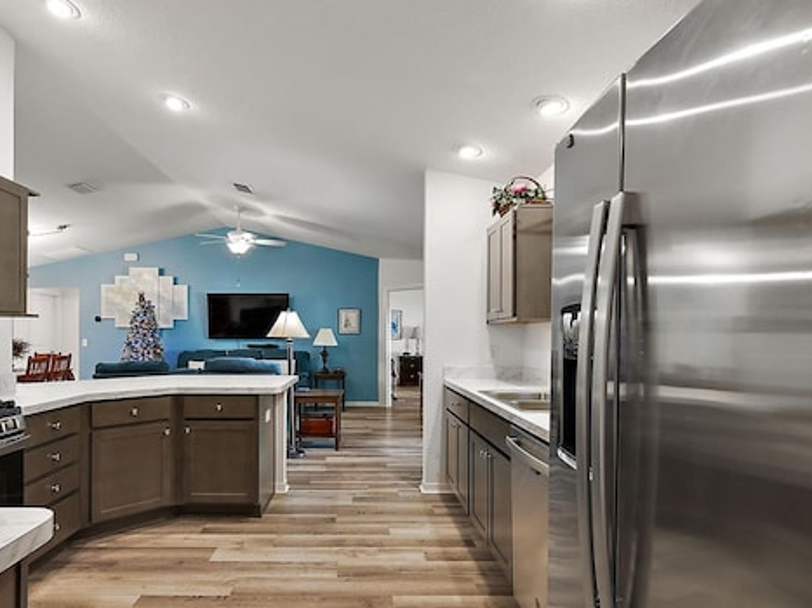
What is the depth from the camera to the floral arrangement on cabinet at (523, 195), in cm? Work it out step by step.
Edges: (491, 210), (546, 191)
Real size across the view ≈ 37.7 cm
Size in the image = √((546 − 491)² + (210 − 191)²) = 58 px
Focal length ≈ 550 px
Distance = focal length × real size / size in the image = 550 × 37.7 / 58 = 357.5 cm
